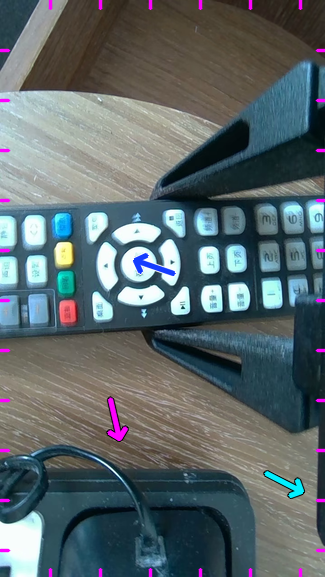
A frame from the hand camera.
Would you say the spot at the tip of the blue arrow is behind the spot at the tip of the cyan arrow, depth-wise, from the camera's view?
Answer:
no
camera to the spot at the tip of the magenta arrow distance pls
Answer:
0.128 m.
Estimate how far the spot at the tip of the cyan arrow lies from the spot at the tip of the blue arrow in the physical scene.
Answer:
roughly 0.142 m
